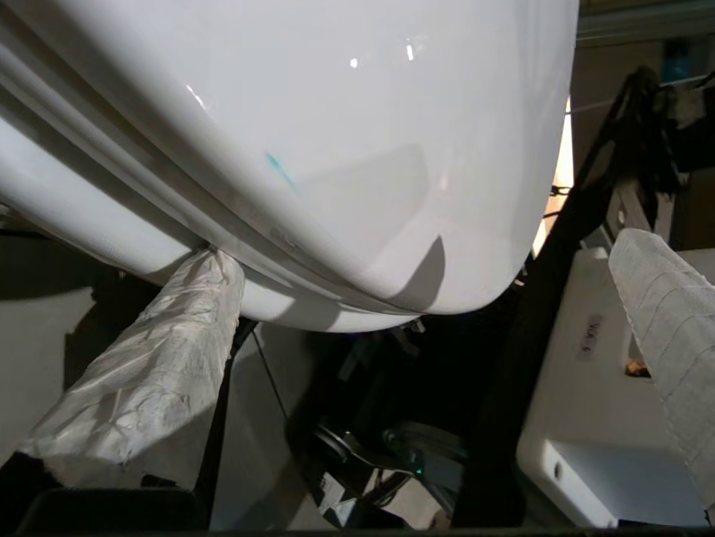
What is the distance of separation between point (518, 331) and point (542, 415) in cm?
8.9

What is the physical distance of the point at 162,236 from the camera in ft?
0.380

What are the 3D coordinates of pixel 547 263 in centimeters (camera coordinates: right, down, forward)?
(17.1, -0.4, 43.1)

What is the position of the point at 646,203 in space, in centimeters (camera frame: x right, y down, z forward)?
(30.5, -6.9, 49.6)

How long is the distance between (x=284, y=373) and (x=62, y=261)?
26.2 cm

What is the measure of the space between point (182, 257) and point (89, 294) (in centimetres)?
46.7

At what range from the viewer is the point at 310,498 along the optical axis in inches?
19.07

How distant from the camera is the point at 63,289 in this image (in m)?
0.499

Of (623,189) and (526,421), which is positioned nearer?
(526,421)

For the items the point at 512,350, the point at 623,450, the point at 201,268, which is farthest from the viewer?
the point at 512,350

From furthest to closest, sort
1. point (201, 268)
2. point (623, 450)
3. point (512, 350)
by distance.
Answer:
point (512, 350), point (623, 450), point (201, 268)

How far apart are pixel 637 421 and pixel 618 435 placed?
14 millimetres

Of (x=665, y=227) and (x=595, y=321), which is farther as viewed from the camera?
(x=665, y=227)

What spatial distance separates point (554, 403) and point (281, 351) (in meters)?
0.217

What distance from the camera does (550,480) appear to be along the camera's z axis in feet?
1.001

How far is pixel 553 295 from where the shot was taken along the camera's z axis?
40.4cm

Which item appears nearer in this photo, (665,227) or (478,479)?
(478,479)

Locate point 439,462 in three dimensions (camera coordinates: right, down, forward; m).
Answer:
(0.071, 0.169, 0.416)

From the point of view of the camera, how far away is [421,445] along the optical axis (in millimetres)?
415

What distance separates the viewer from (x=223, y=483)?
0.385 meters

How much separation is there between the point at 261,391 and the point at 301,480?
0.419 feet

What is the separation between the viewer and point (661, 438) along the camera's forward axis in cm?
27.4

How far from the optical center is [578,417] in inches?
12.30
